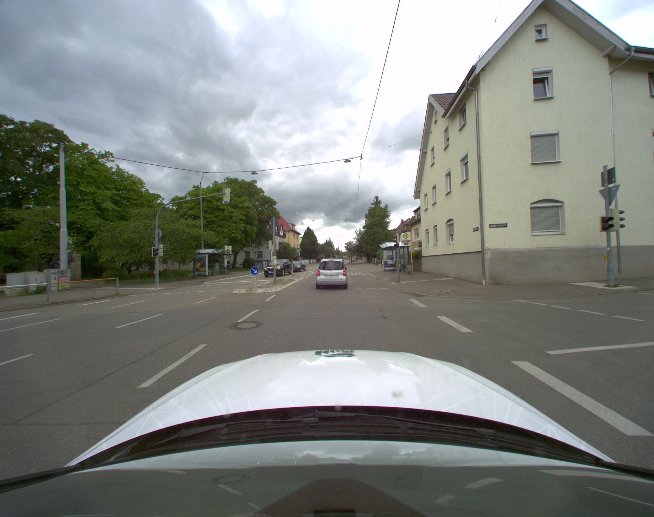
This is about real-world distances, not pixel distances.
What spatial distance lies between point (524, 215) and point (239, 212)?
30.7m

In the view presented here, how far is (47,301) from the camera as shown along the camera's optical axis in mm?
12385

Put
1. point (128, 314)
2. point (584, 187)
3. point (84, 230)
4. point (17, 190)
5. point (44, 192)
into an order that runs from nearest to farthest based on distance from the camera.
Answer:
point (128, 314)
point (584, 187)
point (17, 190)
point (44, 192)
point (84, 230)

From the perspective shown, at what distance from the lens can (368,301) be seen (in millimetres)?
8976

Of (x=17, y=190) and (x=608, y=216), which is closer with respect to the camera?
(x=608, y=216)

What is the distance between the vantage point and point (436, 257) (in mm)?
17998

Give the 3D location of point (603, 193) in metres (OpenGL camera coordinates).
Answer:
(10.79, 2.48, -9.69)

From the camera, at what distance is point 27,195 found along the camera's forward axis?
25277 mm

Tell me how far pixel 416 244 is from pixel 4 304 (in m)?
40.2

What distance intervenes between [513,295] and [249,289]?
11.0 metres

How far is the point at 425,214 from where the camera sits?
20.8 metres

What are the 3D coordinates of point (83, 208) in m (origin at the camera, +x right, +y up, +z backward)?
(-24.64, 4.77, -24.28)

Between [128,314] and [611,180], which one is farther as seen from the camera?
[611,180]

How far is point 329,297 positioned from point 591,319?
7.42 meters

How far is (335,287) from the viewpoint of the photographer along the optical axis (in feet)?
44.1

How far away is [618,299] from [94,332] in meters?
14.4

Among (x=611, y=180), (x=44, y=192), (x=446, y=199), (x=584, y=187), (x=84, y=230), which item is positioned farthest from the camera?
(x=84, y=230)

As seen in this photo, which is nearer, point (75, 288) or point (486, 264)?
point (486, 264)

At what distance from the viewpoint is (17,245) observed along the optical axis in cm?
1918

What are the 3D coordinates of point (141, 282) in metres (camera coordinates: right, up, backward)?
(-15.08, -2.01, -19.40)

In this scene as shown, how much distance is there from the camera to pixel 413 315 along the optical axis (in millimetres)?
6705

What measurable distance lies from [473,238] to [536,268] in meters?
2.86

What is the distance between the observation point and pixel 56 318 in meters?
7.82
